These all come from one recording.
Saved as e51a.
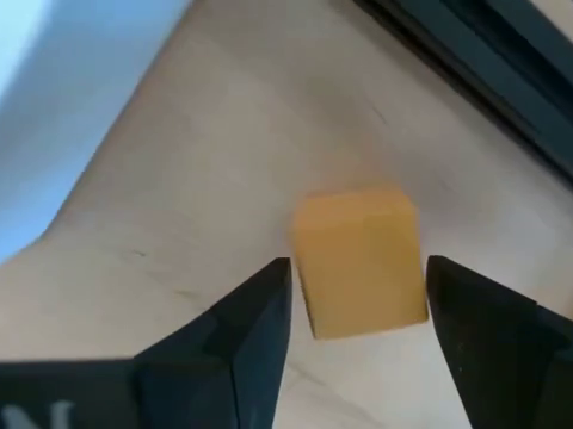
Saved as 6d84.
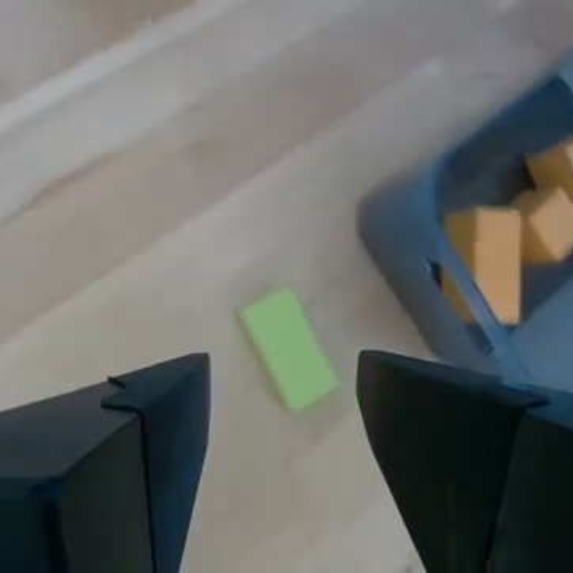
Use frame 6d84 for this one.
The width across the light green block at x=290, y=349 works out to 3 centimeters.
